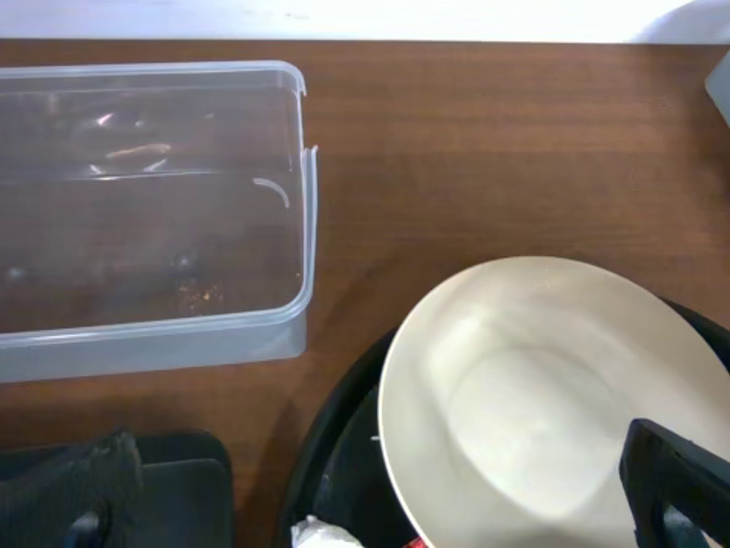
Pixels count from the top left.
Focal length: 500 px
(1) For the next grasp on the shallow black tray at (341, 491), shift left or shift right?
Solution: left
(2) How should the TCP move vertically in its camera image, up or down, to point straight at the shallow black tray at (341, 491)?
Solution: down
